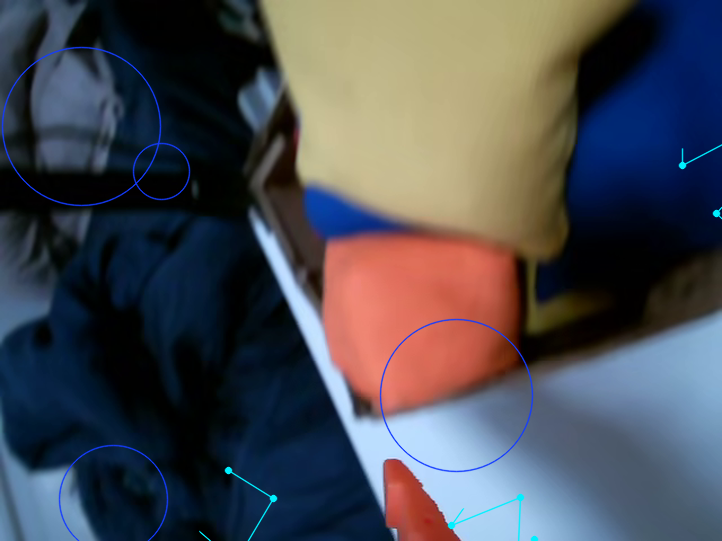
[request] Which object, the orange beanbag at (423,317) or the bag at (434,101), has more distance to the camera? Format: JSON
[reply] {"answer": "orange beanbag"}
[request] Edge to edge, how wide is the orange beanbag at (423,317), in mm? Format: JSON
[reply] {"answer_mm": 68}
